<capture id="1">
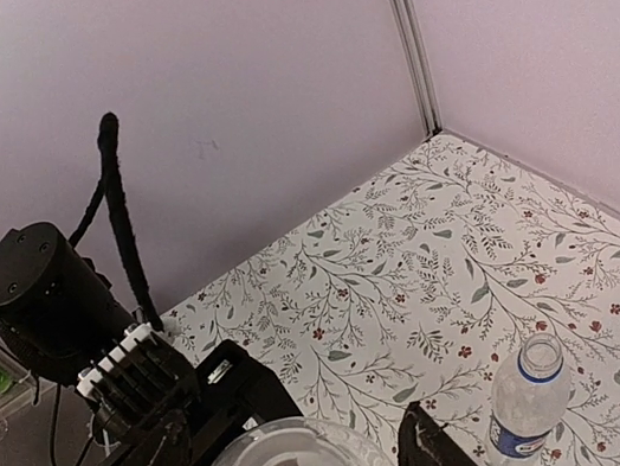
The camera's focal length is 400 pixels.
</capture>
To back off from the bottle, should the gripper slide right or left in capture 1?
left
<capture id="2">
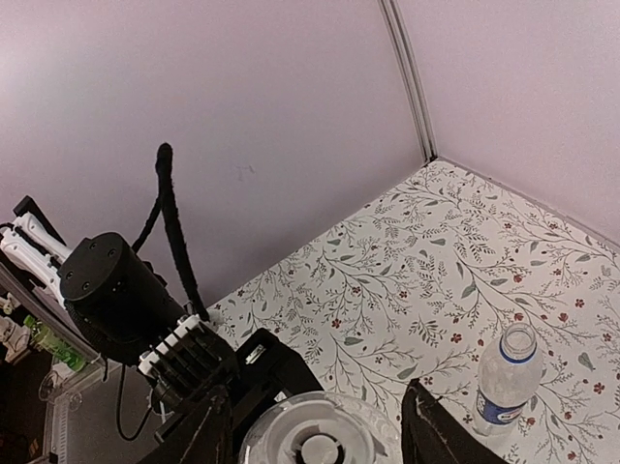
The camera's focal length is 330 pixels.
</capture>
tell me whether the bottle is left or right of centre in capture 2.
right
